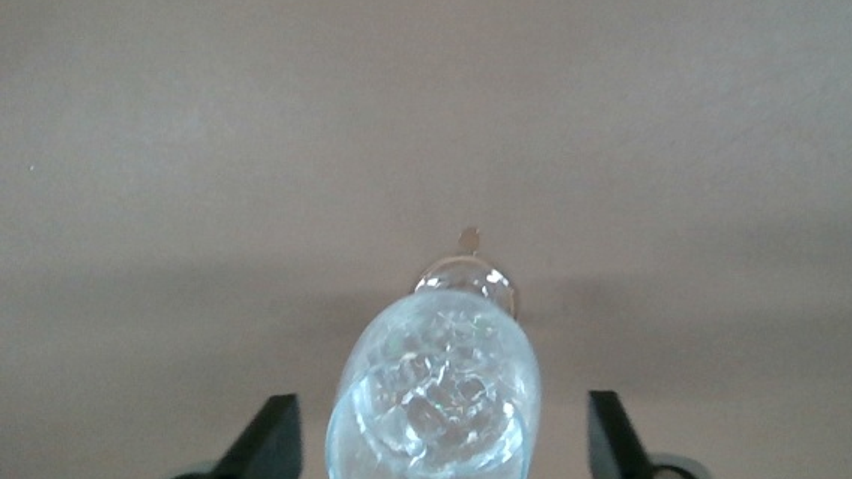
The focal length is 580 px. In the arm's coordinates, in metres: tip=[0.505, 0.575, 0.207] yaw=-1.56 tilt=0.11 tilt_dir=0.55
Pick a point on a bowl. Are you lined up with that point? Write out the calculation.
Bowl: pixel (436, 439)
Spot straight below the gripper: (453, 379)
Error right in the picture: about -0.005 m
Error up in the picture: about -0.016 m
Picture right, in the arm's axes = (cos(yaw), sin(yaw)) = (cos(-1.56), sin(-1.56)) = (0.011, -1.000)
Picture up, in the arm's axes = (-sin(yaw), cos(yaw)) = (1.000, 0.011)
Move = error right * picture right + error up * picture up = -0.005 * (0.011, -1.000) + (-0.016) * (1.000, 0.011) = (-0.016, 0.005) m
Goal = tip + move = (0.505, 0.575) + (-0.016, 0.005) = (0.489, 0.580) m
Distance to move = sqrt((-0.016)^2 + 0.005^2) = 0.017 m
Lined up (within 0.02 m)? 0.017 < 0.02, so yes
